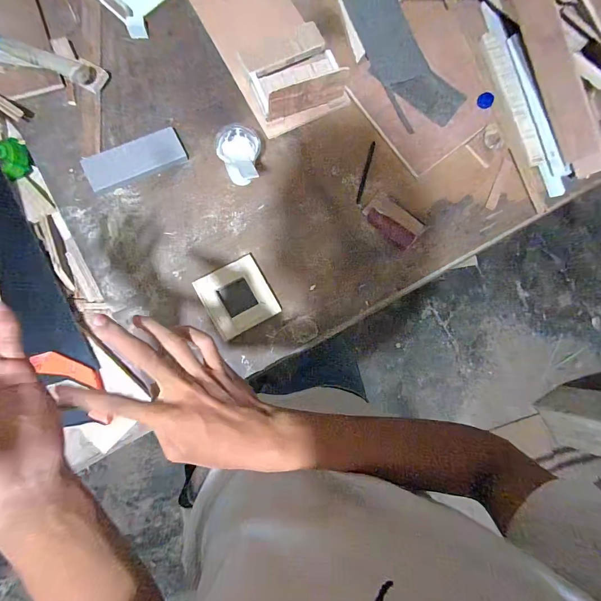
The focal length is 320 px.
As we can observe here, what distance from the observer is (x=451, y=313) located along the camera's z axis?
59.88 inches

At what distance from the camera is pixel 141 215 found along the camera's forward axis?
0.573m

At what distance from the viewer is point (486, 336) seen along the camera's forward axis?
152.0cm

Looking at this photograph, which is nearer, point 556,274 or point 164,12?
point 164,12

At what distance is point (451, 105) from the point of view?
667 mm

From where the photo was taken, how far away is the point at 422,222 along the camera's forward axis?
0.600 metres

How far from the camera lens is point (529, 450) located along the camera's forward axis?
133.5 centimetres

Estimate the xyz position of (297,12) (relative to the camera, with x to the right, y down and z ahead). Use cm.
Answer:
(-0.5, -59.5, 65.9)

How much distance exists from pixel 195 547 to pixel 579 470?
1.827 meters

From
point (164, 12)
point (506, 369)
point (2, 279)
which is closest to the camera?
point (2, 279)

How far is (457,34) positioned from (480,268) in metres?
1.097

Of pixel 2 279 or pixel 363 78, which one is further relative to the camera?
pixel 363 78

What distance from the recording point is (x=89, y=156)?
55.9 cm

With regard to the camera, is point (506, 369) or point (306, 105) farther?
point (506, 369)

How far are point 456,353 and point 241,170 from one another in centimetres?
133.8

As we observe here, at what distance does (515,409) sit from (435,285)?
0.681m

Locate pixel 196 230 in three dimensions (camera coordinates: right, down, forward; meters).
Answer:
(-0.190, -0.128, 0.581)

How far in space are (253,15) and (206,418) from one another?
2.516 feet

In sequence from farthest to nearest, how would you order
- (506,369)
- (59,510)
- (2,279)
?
1. (506,369)
2. (2,279)
3. (59,510)

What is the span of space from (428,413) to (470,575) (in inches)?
53.62

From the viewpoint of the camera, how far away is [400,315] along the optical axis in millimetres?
1478

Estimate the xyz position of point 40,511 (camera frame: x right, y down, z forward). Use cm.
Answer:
(-18.2, 14.8, 22.3)

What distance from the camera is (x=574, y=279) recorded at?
1.629 m
